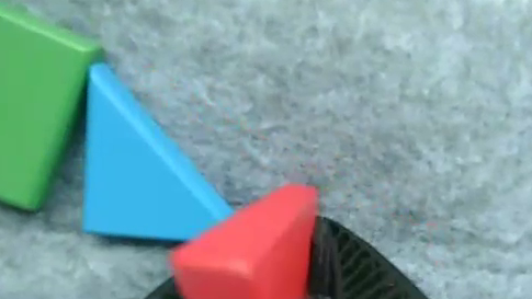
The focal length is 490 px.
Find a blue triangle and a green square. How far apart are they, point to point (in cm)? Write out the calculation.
Blue triangle: at (136, 171), depth ≈ 9.0 cm
Green square: at (10, 99), depth ≈ 8.2 cm
Offset across the image ≈ 2.2 cm
Depth offset = 9.0 − 8.2 = 0.8 cm
Distance = √(offset across the image² + depth offset²) = √(2.2² + 0.8²) = 2.3 cm
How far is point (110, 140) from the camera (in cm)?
8.8
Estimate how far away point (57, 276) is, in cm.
9.5
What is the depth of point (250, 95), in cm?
9.9
